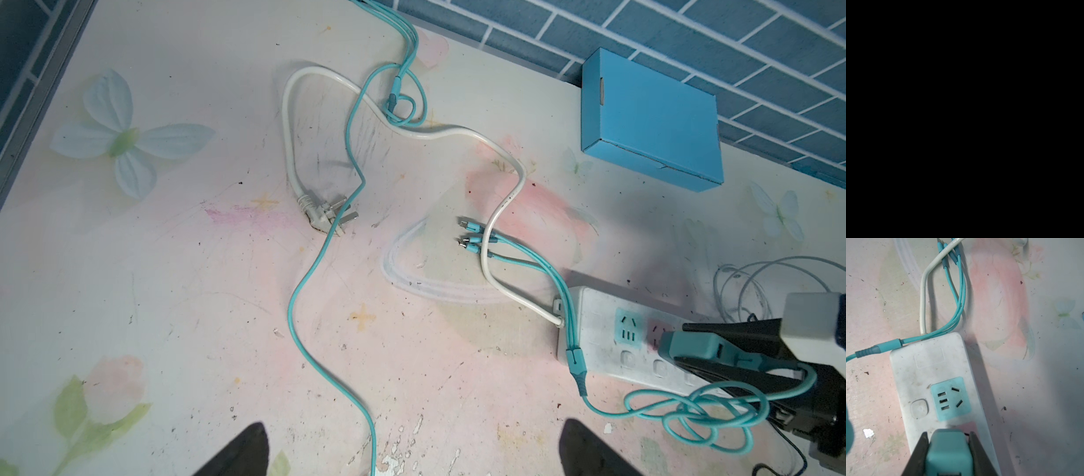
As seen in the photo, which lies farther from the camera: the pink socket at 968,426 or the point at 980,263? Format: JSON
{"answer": "point at 980,263"}
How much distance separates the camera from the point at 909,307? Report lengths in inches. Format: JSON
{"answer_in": 6.6}
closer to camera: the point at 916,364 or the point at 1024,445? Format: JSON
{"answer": "point at 916,364"}
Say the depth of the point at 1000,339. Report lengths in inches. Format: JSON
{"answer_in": 7.2}
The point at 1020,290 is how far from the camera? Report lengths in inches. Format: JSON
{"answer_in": 7.9}
